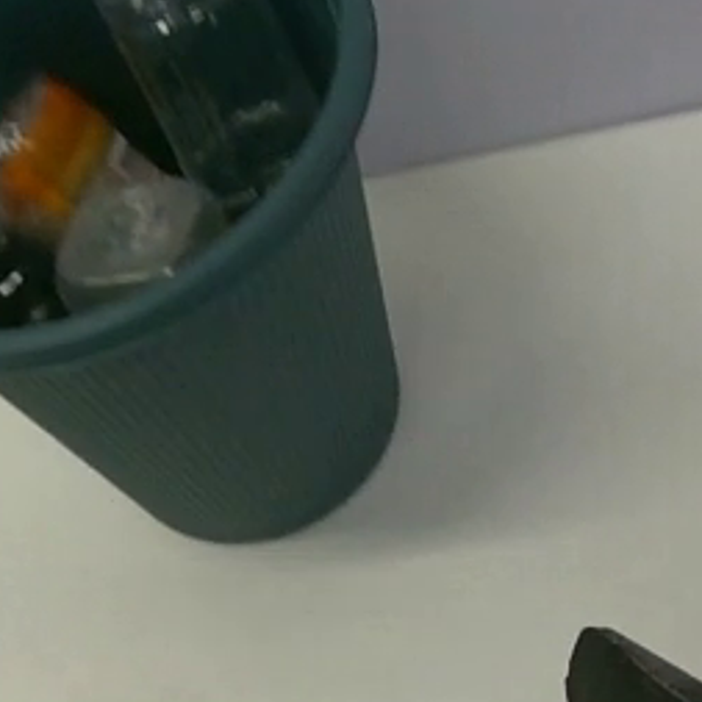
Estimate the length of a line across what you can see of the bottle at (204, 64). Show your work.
True size ~ 5.8 cm
Opposite edges: (147, 93), (281, 26)
Size in the image = sqrt((281 - 147)**2 + (93 - 26)**2) = 150 px
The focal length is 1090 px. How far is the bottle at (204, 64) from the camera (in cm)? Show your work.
Distance from the camera = focal length * true size / size in the image = 1090 * 5.8 / 150 = 42.1 cm
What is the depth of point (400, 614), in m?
0.540
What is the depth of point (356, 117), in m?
0.357
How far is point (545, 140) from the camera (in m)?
0.637
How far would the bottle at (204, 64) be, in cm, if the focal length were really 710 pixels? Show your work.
Distance from the camera = focal length * true size / size in the image = 710 * 5.8 / 150 = 27.5 cm
